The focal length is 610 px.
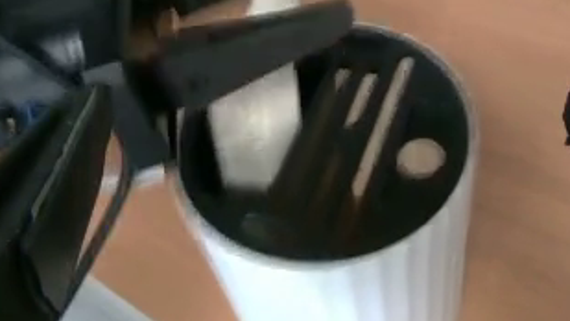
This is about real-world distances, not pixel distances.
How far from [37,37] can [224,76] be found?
78 mm

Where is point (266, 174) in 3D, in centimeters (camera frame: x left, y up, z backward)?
(0.9, -0.6, -31.3)

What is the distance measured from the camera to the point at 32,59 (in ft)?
0.795

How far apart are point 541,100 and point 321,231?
0.317 metres

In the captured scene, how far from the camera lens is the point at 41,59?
9.71 inches

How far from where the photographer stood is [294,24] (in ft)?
0.840

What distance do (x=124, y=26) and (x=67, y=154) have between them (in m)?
0.144

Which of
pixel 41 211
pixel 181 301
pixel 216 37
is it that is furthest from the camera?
pixel 181 301

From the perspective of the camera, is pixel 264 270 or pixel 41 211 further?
pixel 264 270

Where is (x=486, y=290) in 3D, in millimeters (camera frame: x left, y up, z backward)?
(-142, -91, -428)

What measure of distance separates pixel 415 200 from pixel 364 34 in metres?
0.099

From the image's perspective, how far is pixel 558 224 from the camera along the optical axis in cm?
44.3

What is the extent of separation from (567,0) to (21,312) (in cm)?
60.5

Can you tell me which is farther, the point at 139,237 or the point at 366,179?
the point at 139,237

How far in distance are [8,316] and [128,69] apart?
15.8 cm

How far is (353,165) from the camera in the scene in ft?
0.973

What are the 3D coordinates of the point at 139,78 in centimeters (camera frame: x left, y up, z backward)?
(5.8, 3.3, -23.8)

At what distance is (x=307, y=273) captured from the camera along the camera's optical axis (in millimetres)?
275

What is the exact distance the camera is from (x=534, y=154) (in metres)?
0.482

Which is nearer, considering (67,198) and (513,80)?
(67,198)

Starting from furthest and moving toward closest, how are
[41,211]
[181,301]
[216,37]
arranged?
1. [181,301]
2. [216,37]
3. [41,211]

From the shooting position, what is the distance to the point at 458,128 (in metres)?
0.295

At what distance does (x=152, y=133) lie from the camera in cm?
24.2
